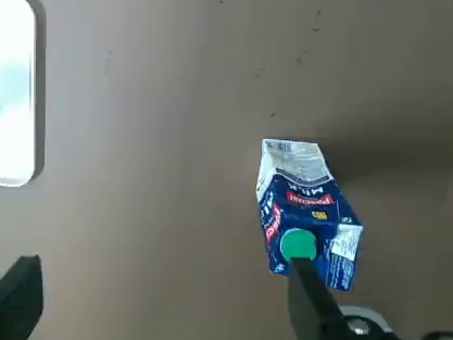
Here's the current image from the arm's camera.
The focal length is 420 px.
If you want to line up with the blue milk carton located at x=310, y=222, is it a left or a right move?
right
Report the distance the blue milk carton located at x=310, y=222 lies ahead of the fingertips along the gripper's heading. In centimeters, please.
roughly 21.4cm
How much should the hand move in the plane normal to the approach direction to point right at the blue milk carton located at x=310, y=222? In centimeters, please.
11.4cm right, 6.6cm down
